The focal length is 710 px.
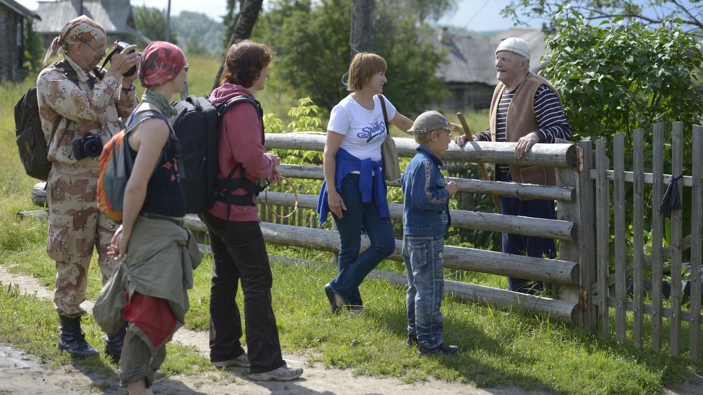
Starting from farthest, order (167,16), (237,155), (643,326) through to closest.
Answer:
(167,16), (643,326), (237,155)

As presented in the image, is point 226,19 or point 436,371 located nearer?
point 436,371

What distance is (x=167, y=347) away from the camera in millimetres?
4672

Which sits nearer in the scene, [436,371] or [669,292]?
[436,371]

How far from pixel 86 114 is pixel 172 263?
1286mm

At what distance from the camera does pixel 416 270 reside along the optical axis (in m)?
4.53

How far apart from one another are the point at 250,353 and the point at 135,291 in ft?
3.46

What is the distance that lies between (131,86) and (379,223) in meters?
1.93

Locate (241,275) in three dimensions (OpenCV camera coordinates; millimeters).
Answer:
(-648, 457, 4195)

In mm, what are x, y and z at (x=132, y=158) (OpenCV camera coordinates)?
(-1032, -182, 3369)

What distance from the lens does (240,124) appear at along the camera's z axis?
3.92 m

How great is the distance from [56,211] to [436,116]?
7.82ft

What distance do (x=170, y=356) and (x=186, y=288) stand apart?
1196mm

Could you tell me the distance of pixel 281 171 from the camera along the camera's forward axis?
6723 millimetres

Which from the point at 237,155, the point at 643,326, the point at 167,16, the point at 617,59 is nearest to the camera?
the point at 237,155

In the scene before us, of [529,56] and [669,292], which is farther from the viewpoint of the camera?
[669,292]

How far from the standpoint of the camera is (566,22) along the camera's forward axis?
6.02 metres

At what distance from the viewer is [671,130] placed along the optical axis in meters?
6.05

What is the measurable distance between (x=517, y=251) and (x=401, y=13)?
3668 centimetres

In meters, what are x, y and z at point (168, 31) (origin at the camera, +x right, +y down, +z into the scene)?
(-13.37, -12.17, 52.22)

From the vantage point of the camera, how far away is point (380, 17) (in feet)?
122

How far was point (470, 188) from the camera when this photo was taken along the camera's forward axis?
5.52 metres

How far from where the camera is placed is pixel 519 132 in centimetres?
541
